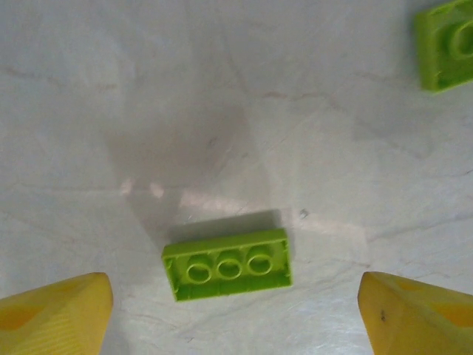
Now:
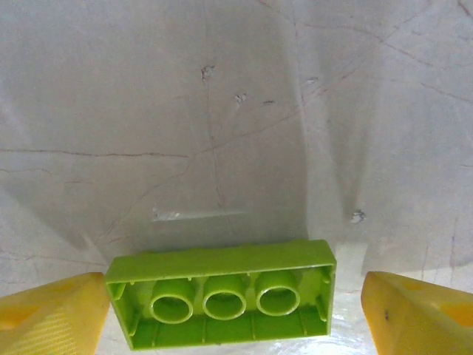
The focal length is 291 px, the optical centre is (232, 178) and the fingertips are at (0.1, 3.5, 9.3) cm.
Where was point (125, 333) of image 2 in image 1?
[172, 290]
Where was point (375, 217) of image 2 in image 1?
[313, 214]
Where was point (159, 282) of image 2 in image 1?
[191, 257]
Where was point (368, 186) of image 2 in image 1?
[306, 197]
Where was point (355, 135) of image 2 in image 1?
[294, 170]
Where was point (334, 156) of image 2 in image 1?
[284, 182]
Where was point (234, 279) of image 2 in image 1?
[234, 254]
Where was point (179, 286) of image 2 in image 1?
[202, 259]
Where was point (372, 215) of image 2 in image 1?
[312, 213]
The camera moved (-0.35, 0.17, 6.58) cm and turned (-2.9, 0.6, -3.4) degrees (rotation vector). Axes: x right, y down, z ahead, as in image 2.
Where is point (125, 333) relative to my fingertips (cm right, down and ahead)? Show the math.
In image 1: (172, 290)
Lens distortion: small
Corrected for the turn = (172, 290) rotated by (2.9, -0.6, 3.4) degrees = (164, 270)
Disparity in y = 270 - 333 = -63 px
Pixels from centre = 270 - 178 = 92 px
Depth = (focal length × move down - pixels from centre × move ahead) / disparity = (291 × 0.17 - 92 × 6.58) / (-63) = (49.47 - 605.36) / (-63) = -555.89 / (-63) = 8.8 cm
Right of the camera = (x - centre x) × depth / focal length = (125 - 232) × 8.8 / 291 = -3.2 cm
Down from the camera = (y - centre y) × depth / focal length = (333 - 178) × 8.8 / 291 = 4.7 cm
Offset = (right, down, depth) - fingertips = (-3.2, 4.7, 8.8) - (0.1, 3.5, 9.3) = (-3.3, 1.2, -0.5) cm
Would the fingertips close on that exact spot? maybe
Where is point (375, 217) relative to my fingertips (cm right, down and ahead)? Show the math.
In image 1: (313, 214)
Lens distortion: small
Corrected for the turn = (313, 214) rotated by (2.9, -0.6, 3.4) degrees = (307, 204)
Disparity in x = 307 - 375 = -68 px
Pixels from centre = 307 - 232 = 75 px
Depth = (focal length × move right - pixels from centre × move ahead) / disparity = (291 × (-0.35) - 75 × 6.58) / (-68) = (-101.85 - 493.5) / (-68) = -595.35 / (-68) = 8.8 cm
Right of the camera = (x - centre x) × depth / focal length = (375 - 232) × 8.8 / 291 = 4.3 cm
Down from the camera = (y - centre y) × depth / focal length = (217 - 178) × 8.8 / 291 = 1.2 cm
Offset = (right, down, depth) - fingertips = (4.3, 1.2, 8.8) - (0.1, 3.5, 9.3) = (4.2, -2.3, -0.5) cm
Would the fingertips close on that exact spot? no
